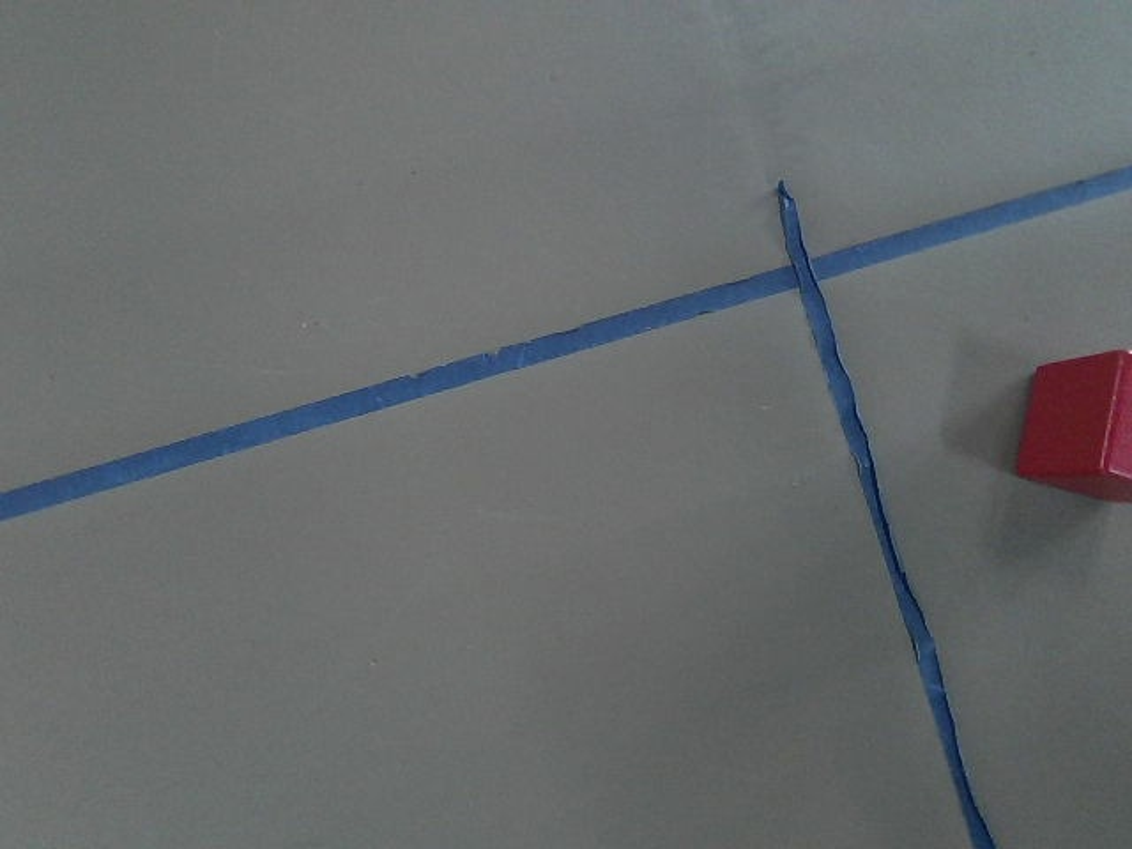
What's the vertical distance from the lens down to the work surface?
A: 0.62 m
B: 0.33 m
B: 0.33 m
